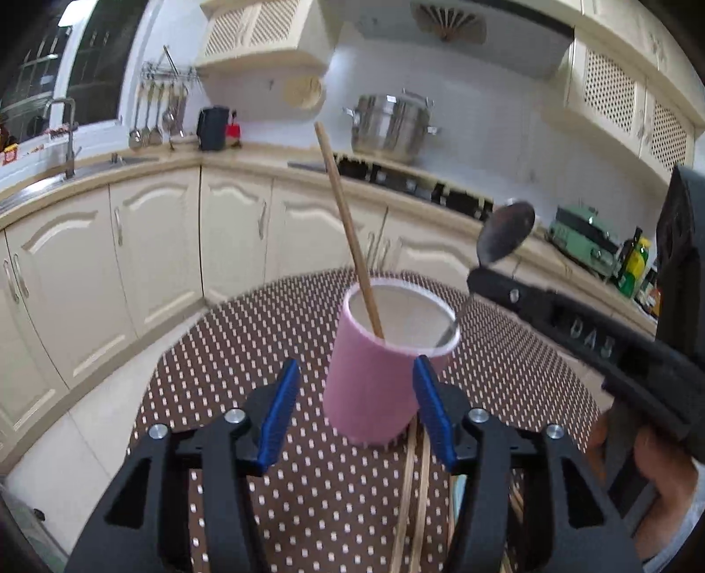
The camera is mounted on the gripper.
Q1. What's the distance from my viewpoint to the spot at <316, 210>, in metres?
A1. 0.821

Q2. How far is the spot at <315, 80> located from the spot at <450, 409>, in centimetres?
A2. 155.3

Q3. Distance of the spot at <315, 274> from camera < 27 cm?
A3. No.

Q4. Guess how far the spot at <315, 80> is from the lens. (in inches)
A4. 42.7

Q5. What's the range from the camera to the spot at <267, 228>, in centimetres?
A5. 91.7

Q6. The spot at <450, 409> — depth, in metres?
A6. 0.084

